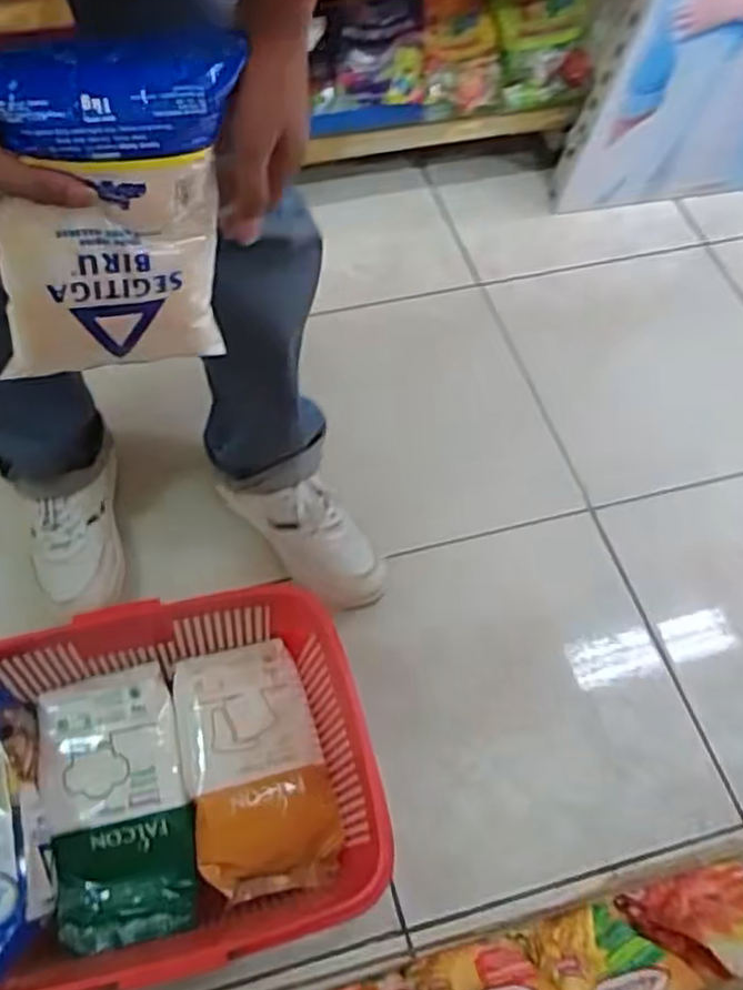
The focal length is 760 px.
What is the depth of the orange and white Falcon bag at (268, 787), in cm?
74.0
